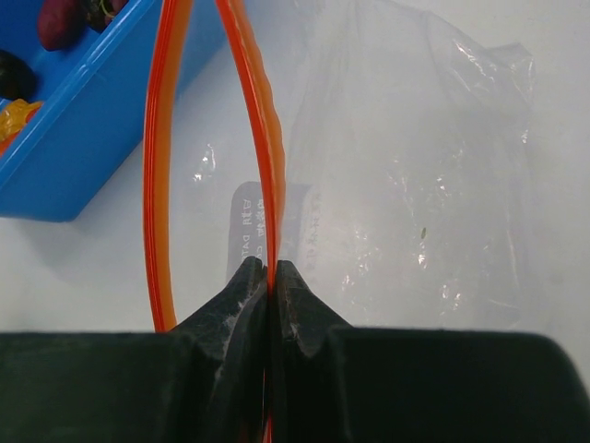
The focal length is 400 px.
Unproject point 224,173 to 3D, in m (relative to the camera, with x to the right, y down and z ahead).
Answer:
(-0.071, -0.048, 0.394)

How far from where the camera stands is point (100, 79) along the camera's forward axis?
33.5 centimetres

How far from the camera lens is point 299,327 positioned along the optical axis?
0.084 m

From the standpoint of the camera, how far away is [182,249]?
0.388m

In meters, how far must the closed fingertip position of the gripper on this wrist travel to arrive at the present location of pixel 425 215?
0.213

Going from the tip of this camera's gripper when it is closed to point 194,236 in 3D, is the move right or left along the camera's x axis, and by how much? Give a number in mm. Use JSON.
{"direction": "left", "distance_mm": 89}

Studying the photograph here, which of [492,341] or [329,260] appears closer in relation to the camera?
[492,341]

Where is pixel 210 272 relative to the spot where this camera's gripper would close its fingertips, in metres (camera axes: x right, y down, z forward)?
(-0.070, 0.031, 0.224)

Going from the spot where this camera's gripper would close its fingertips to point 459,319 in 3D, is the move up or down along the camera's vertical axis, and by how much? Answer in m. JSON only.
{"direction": "down", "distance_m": 0.055}

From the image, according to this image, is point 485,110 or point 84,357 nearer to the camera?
point 84,357

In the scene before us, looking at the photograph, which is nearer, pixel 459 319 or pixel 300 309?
pixel 300 309

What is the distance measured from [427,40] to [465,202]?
0.155 m

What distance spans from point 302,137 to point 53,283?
1.048 feet

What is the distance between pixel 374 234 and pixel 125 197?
270mm

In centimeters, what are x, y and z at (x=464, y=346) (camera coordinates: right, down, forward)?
(1.4, 1.0, 3.4)

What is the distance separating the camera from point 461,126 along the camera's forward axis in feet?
1.098

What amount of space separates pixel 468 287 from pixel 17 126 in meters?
0.547

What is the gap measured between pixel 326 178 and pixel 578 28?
0.759ft

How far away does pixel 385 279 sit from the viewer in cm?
32.4

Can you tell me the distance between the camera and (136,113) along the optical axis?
40.0 cm

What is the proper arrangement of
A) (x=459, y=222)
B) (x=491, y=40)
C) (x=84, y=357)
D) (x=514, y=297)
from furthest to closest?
(x=491, y=40), (x=459, y=222), (x=514, y=297), (x=84, y=357)

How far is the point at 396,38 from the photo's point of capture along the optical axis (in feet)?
1.219

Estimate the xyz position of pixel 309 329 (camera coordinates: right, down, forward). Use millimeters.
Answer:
(3, 22, 84)

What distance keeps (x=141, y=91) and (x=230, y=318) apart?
0.357 metres

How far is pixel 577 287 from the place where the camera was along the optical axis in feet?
0.931

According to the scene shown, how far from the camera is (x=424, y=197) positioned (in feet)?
1.084

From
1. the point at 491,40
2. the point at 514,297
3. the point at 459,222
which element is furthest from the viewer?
the point at 491,40
